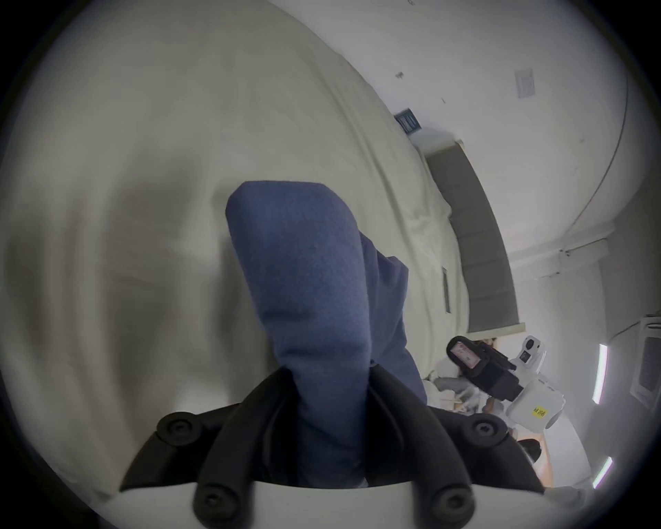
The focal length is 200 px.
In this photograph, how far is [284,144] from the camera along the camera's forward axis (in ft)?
0.503

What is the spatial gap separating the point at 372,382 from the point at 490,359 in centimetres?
21.0

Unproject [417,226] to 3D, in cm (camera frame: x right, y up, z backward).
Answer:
(21.2, 9.4, -44.5)

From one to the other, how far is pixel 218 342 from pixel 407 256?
327 millimetres

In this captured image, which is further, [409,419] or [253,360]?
[253,360]

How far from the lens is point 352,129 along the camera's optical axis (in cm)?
27.2

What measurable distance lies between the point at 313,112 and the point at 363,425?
29.8 centimetres

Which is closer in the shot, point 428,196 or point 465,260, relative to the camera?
point 428,196

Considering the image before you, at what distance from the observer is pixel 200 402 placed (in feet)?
0.231

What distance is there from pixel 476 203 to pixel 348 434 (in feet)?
3.826

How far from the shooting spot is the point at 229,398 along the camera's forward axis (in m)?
0.083

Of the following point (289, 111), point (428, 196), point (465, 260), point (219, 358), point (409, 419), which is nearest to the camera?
point (409, 419)

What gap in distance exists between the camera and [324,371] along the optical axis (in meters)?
0.066

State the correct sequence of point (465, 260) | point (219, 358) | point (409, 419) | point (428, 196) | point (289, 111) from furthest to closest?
point (465, 260), point (428, 196), point (289, 111), point (219, 358), point (409, 419)

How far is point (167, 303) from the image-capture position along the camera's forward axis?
73mm

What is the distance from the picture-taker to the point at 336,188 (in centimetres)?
20.4

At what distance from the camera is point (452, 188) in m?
0.939

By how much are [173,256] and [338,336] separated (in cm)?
8.9

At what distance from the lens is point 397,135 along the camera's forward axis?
0.635 metres

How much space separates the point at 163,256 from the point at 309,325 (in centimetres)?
8.1

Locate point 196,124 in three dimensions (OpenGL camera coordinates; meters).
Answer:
(-0.092, 0.096, -0.090)

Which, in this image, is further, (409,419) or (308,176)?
(308,176)

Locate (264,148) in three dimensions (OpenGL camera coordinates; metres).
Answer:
(-0.054, 0.095, -0.136)
